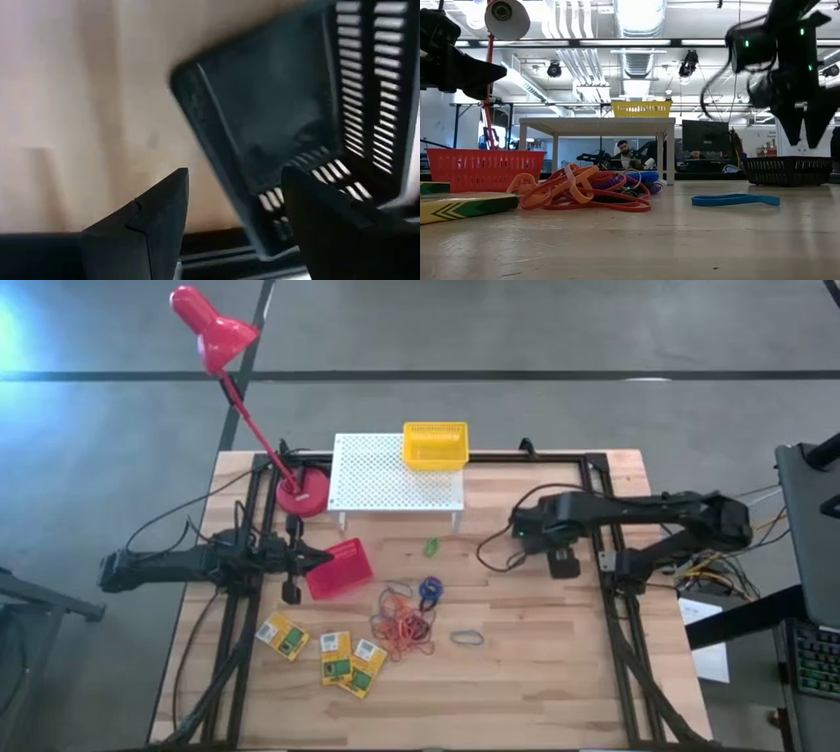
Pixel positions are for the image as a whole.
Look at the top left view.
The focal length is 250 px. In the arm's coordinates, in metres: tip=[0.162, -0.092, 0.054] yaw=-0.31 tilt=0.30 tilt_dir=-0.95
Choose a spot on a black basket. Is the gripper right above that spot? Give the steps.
Black basket: pixel (296, 117)
Going straight down, the gripper lands at: (207, 112)
Offset right in the picture ≈ 0.068 m
Offset up in the picture ≈ -0.011 m
Picture right, in the arm's axes = (cos(yaw), sin(yaw)) = (cos(-0.31), sin(-0.31)) = (0.952, -0.305)
Picture up, in the arm's axes = (-sin(yaw), cos(yaw)) = (0.305, 0.952)
Move = offset right × picture right + offset up × picture up = 0.068 × (0.952, -0.305) + (-0.011) × (0.305, 0.952) = (0.061, -0.031) m
Target = tip + move = (0.162, -0.092) + (0.061, -0.031) = (0.223, -0.123) m
Length of the move = √(0.061² + (-0.031)²) = 0.068 m
Lined up (within 0.02 m)? 0.068 ≥ 0.02, so no
